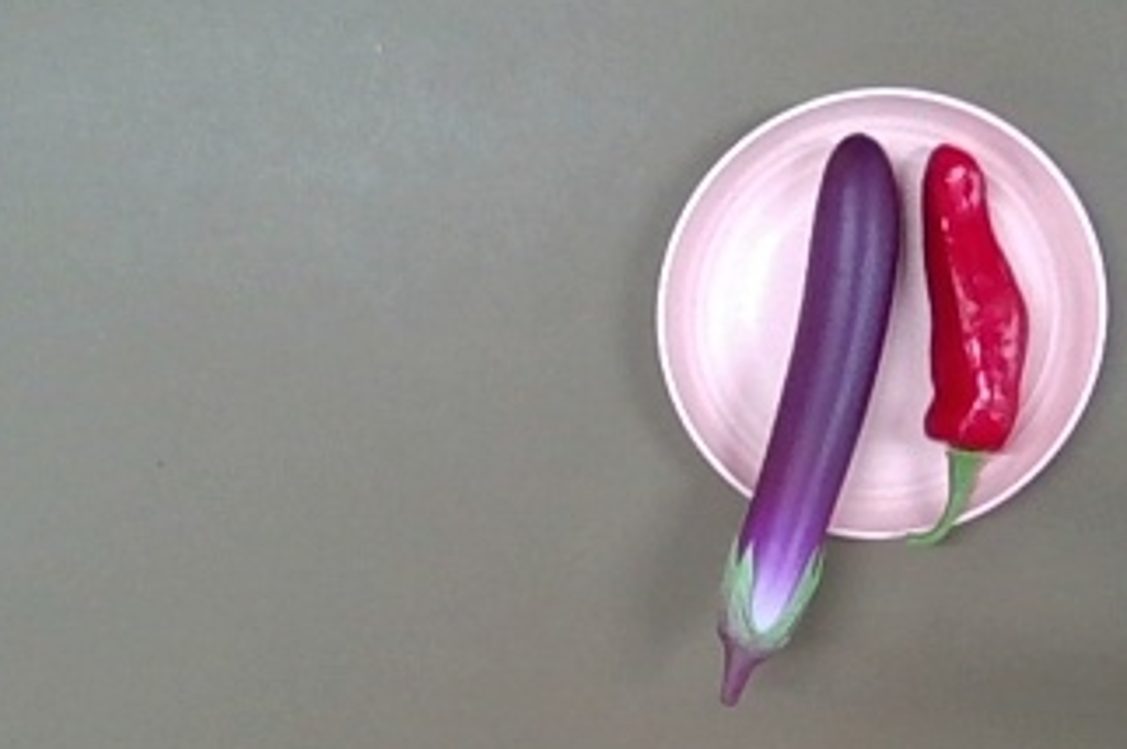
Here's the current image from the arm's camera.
- gripper opening for the eggplant at (x=824, y=365): 37 millimetres
- length of the eggplant at (x=824, y=365): 222 millimetres
